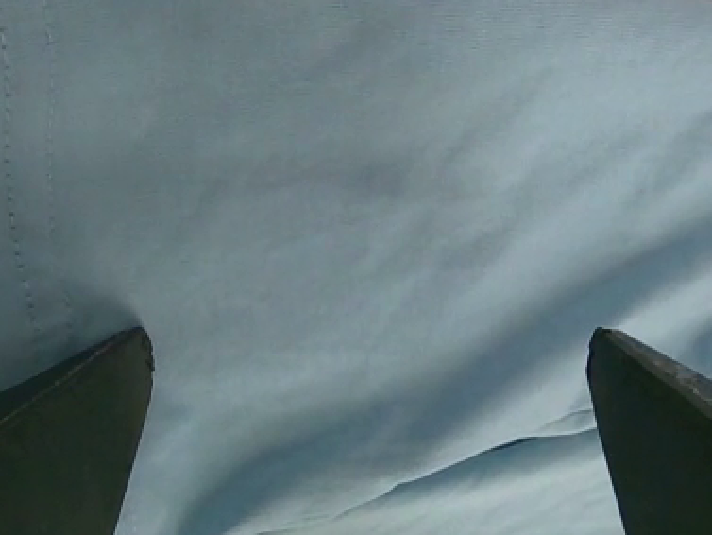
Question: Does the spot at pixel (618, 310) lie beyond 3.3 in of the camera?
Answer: yes

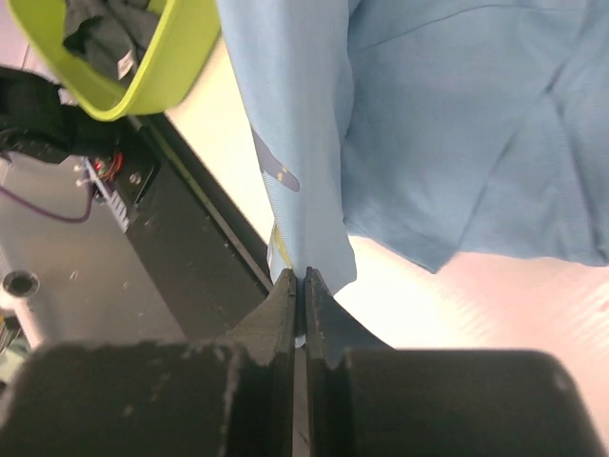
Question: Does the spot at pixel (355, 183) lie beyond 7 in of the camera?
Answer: yes

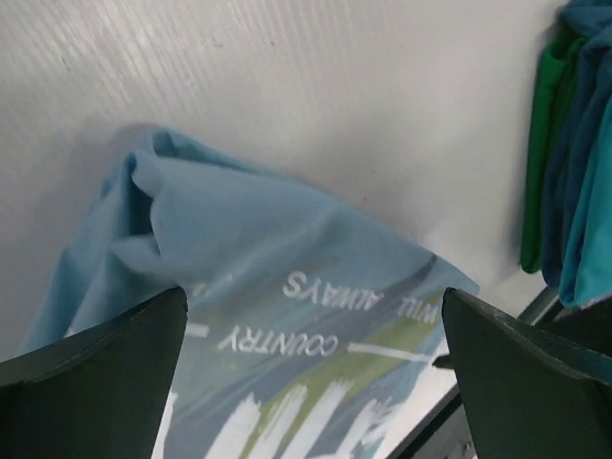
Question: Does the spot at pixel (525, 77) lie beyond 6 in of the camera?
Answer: yes

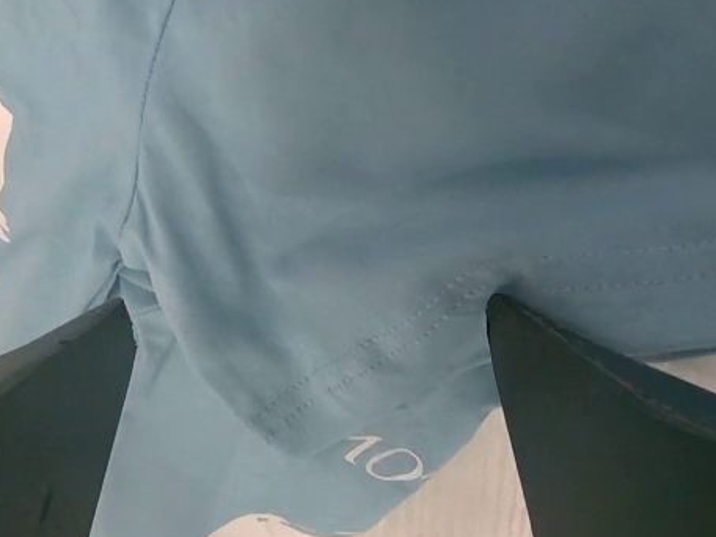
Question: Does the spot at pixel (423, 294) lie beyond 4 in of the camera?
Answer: yes

